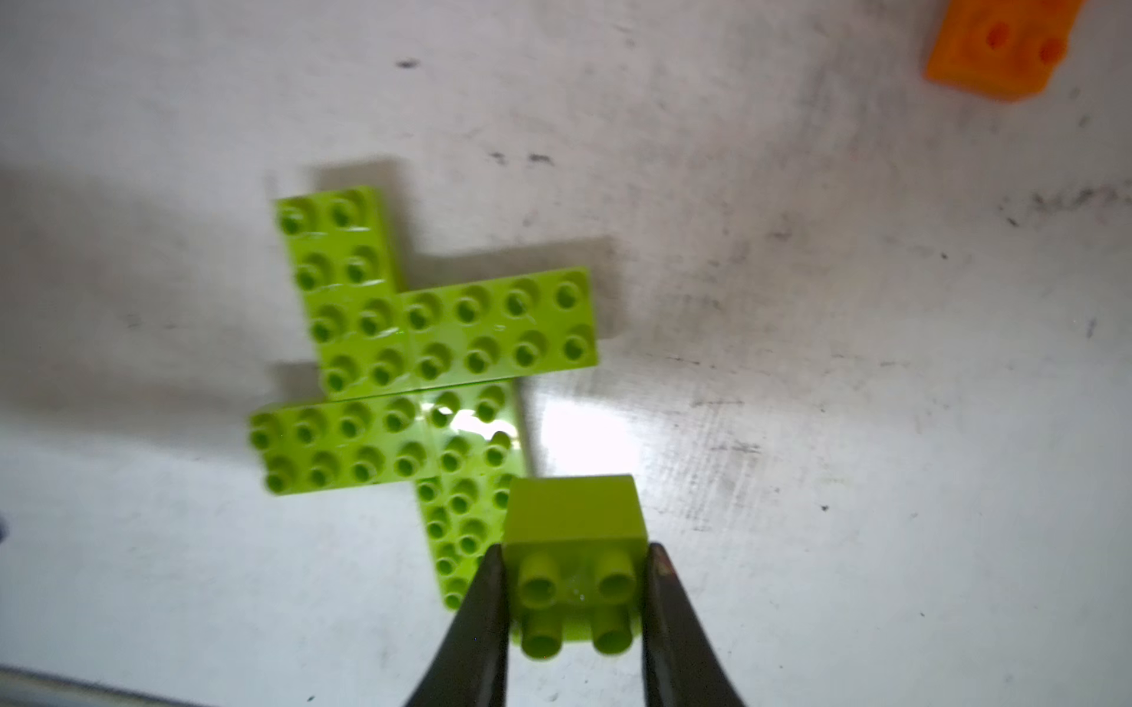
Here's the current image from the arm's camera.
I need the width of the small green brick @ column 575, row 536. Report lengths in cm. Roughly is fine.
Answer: approx. 3 cm
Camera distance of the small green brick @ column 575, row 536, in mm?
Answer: approx. 85 mm
